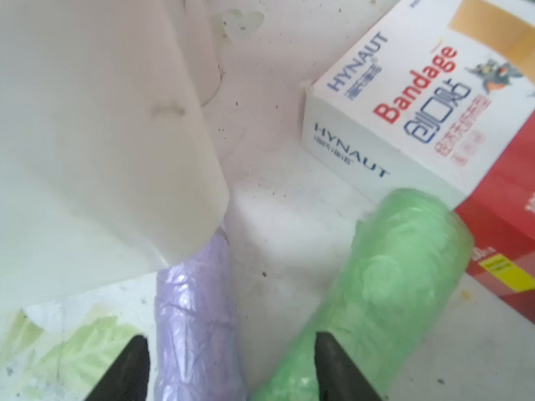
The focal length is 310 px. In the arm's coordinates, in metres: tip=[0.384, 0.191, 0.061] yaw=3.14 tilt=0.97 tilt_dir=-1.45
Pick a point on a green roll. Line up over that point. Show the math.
Green roll: at (395, 283)
Where the gripper would land: (251, 347)
Offset right in the image ≈ 0.057 m
Offset up in the image ≈ 0.019 m
Image right, in the arm's axes = (cos(yaw), sin(yaw)) = (cos(3.14), sin(3.14)) = (-1.000, 0.002)
Image up, in the arm's axes = (-sin(yaw), cos(yaw)) = (-0.002, -1.000)
Move = offset right × image right + offset up × image up = 0.057 × (-1.000, 0.002) + 0.019 × (-0.002, -1.000) = (-0.057, -0.019) m
Target = tip + move = (0.384, 0.191) + (-0.057, -0.019) = (0.327, 0.172) m
Length of the move = √((-0.057)² + (-0.019)²) = 0.060 m
Lined up to begin with (within 0.02 m)? 0.060 ≥ 0.02, so no
